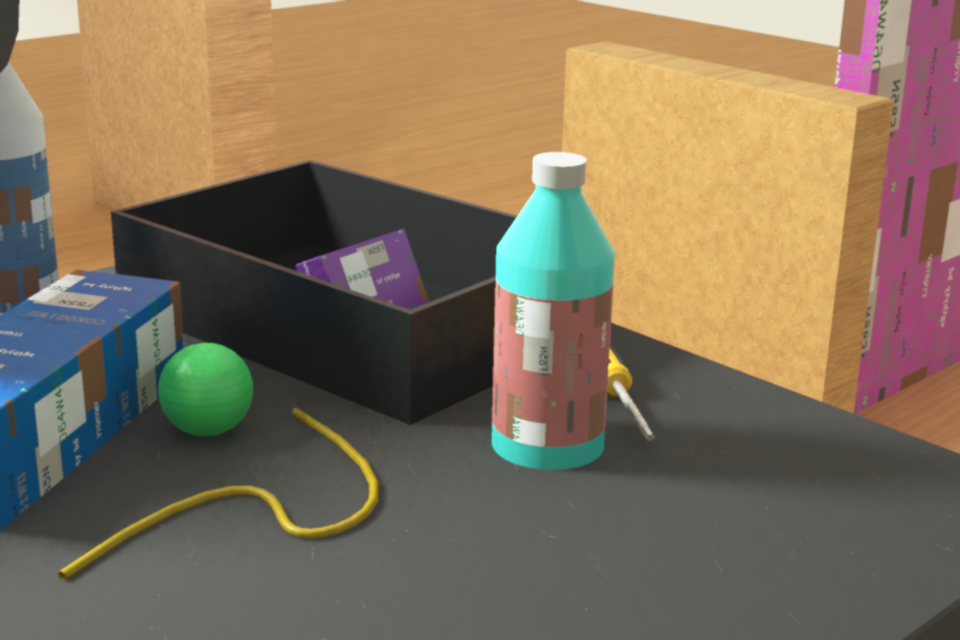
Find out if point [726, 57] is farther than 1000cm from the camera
No.

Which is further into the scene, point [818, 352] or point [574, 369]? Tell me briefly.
From the camera's viewpoint, the farther of point [818, 352] and point [574, 369] is point [818, 352].

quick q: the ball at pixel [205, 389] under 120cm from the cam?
Yes.

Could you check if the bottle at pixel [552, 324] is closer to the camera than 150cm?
Yes.

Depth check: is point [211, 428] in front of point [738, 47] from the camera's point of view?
Yes.

